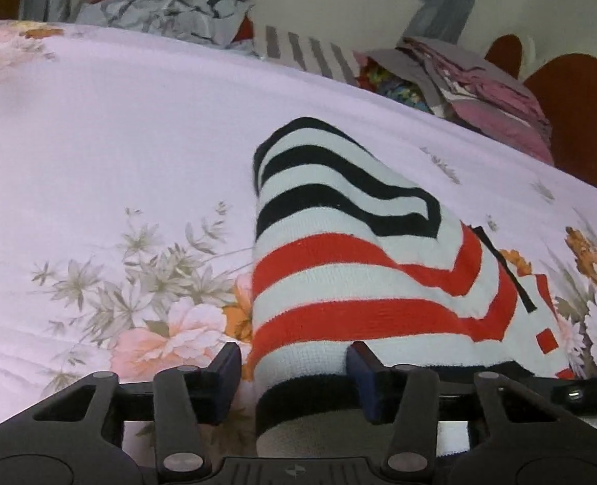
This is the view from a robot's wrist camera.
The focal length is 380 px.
> What's the depth of pixel (x=333, y=50) in this frame in millimeters?
1585 mm.
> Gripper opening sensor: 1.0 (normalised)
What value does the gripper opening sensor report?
1.0 (normalised)
> Let me know the depth of the pink floral bedsheet seen at (x=40, y=136). In millimeters, please.
243 mm.
> What's the z-distance of pixel (x=493, y=34) from the camera in millimeters?
1624 mm.
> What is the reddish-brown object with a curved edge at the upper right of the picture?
It appears to be part of a headboard.
> Does the red flower-shaped headboard seen at (x=573, y=110) or the small knit sweater seen at (x=347, y=264) sit farther from the camera?
The red flower-shaped headboard.
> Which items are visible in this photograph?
The photograph shows a knitted garment on a floral bedsheet, piles of fabric, part of a reddish-brown headboard, and a black gripper.
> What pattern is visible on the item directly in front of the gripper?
It has black, white and red stripes.
